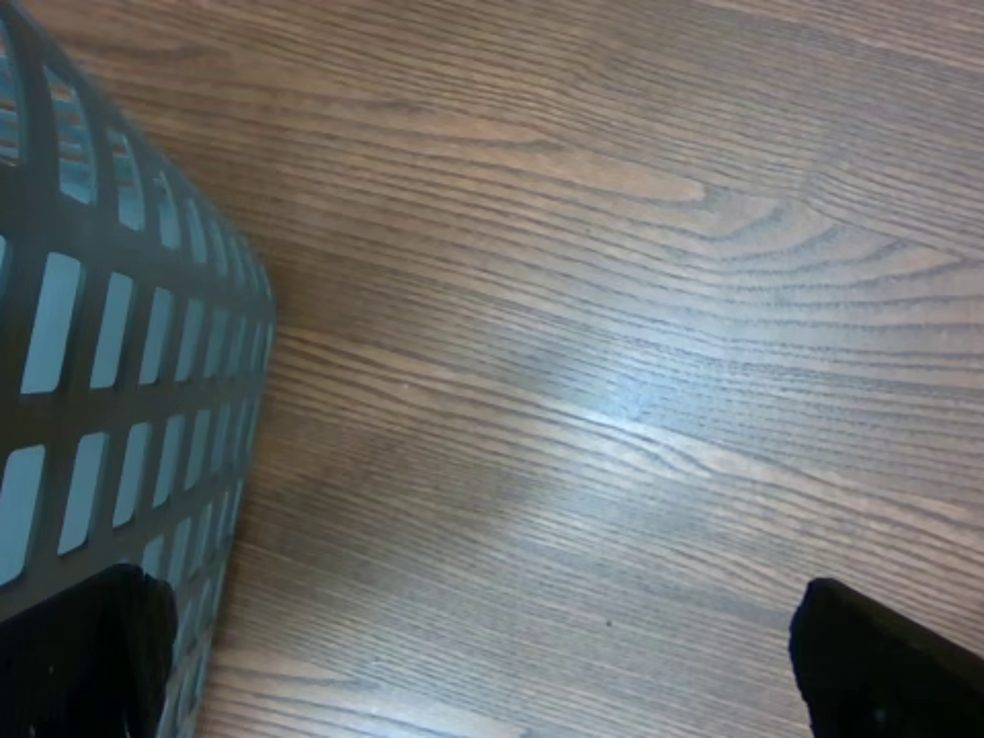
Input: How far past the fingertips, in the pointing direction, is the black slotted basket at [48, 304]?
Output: 1.7 inches
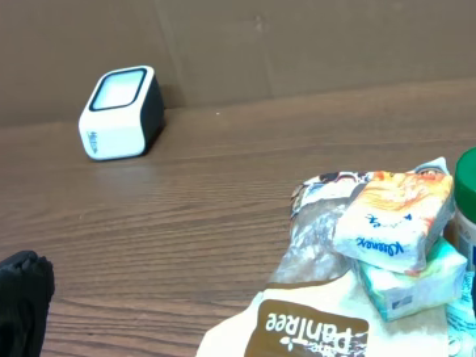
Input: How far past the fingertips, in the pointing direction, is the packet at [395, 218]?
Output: 4.6 inches
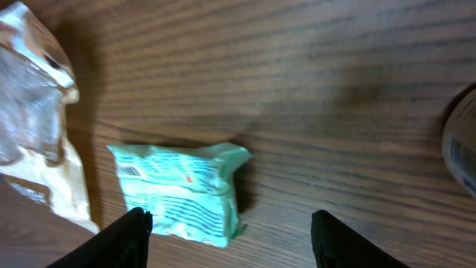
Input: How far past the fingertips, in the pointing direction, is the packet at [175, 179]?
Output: 2.5 inches
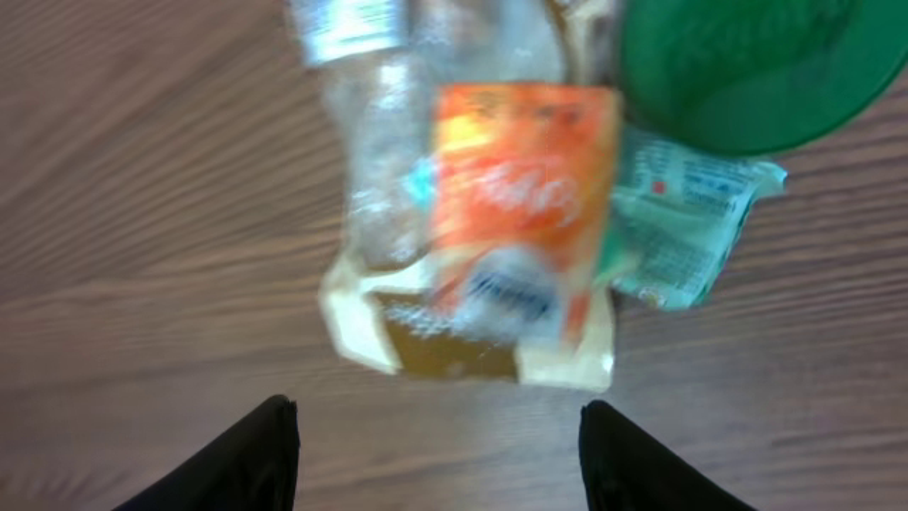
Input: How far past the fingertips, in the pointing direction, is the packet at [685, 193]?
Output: 3.8 inches
